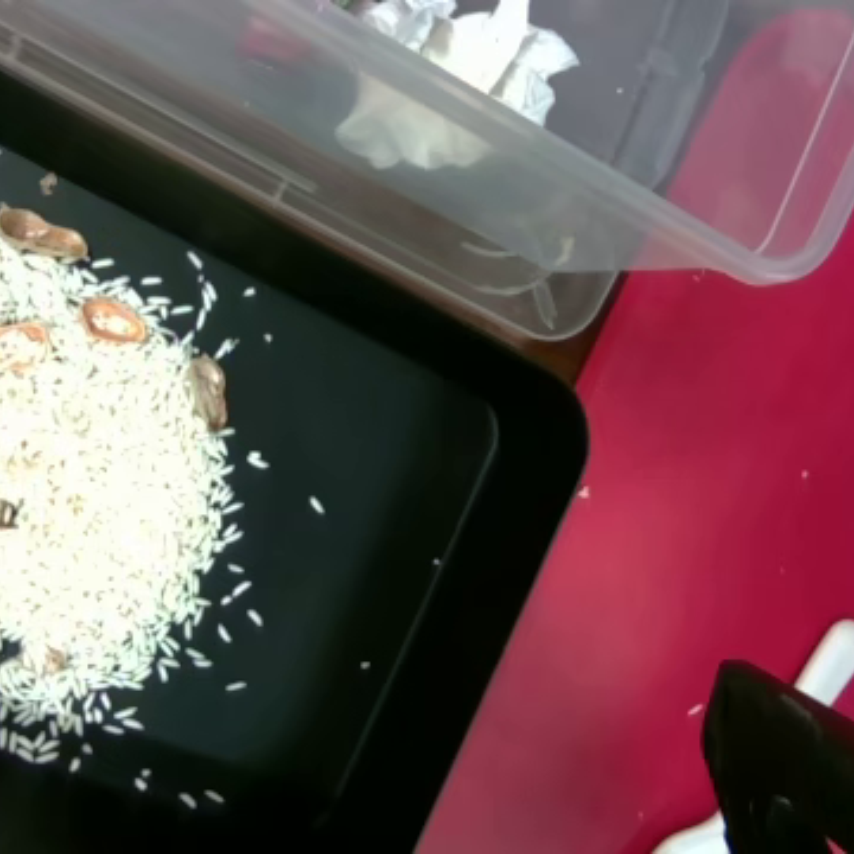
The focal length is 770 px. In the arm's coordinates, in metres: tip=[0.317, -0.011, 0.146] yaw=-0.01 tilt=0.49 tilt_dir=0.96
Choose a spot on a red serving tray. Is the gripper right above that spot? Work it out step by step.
Red serving tray: pixel (848, 470)
Going straight down, the gripper lands at: (204, 508)
Offset right in the picture ≈ 0.267 m
Offset up in the picture ≈ 0.007 m
Picture right, in the arm's axes = (cos(yaw), sin(yaw)) = (cos(-0.01), sin(-0.01)) = (1.000, -0.010)
Picture up, in the arm's axes = (-sin(yaw), cos(yaw)) = (0.010, 1.000)
Move = offset right × picture right + offset up × picture up = 0.267 × (1.000, -0.010) + 0.007 × (0.010, 1.000) = (0.267, 0.004) m
Target = tip + move = (0.317, -0.011) + (0.267, 0.004) = (0.584, -0.007) m
Distance to move = √(0.267² + 0.004²) = 0.267 m
Lined up (within 0.02 m)? 0.267 ≥ 0.02, so no
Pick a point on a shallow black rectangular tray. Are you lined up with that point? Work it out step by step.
Shallow black rectangular tray: pixel (409, 425)
Going straight down, the gripper lands at: (204, 508)
Offset right in the picture ≈ 0.068 m
Offset up in the picture ≈ 0.026 m
Picture right, in the arm's axes = (cos(yaw), sin(yaw)) = (cos(-0.01), sin(-0.01)) = (1.000, -0.010)
Picture up, in the arm's axes = (-sin(yaw), cos(yaw)) = (0.010, 1.000)
Move = offset right × picture right + offset up × picture up = 0.068 × (1.000, -0.010) + 0.026 × (0.010, 1.000) = (0.068, 0.025) m
Target = tip + move = (0.317, -0.011) + (0.068, 0.025) = (0.385, 0.014) m
Distance to move = √(0.068² + 0.025²) = 0.072 m
Lined up (within 0.02 m)? 0.072 ≥ 0.02, so no
